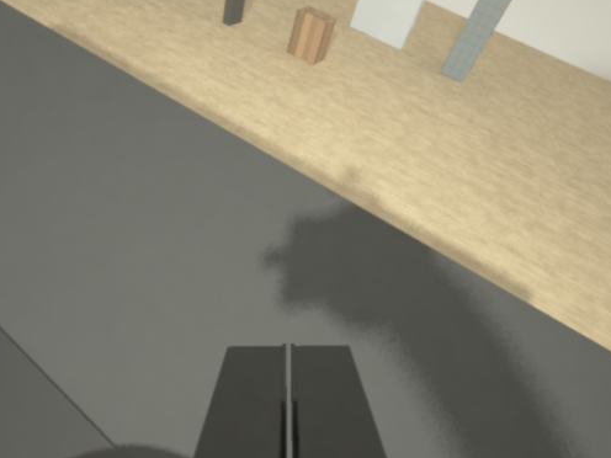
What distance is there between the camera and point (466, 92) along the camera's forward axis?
252.9cm

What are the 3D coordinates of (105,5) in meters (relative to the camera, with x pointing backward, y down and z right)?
(-2.033, -1.114, -1.001)

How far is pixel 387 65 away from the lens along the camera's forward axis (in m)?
2.494

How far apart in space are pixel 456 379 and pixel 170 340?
20.8 cm

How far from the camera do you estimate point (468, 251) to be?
145.1cm

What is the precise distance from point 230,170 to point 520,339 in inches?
11.82

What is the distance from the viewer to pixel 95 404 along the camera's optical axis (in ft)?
0.728

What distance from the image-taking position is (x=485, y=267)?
1.416 m

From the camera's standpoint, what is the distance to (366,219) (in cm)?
40.7

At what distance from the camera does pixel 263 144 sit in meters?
1.562

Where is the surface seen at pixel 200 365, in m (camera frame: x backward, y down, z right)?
(-0.256, 0.087, -0.068)

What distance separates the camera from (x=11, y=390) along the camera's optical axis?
8.40 inches

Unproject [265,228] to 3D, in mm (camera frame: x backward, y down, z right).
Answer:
(-359, 0, -36)

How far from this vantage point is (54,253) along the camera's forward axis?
0.925ft
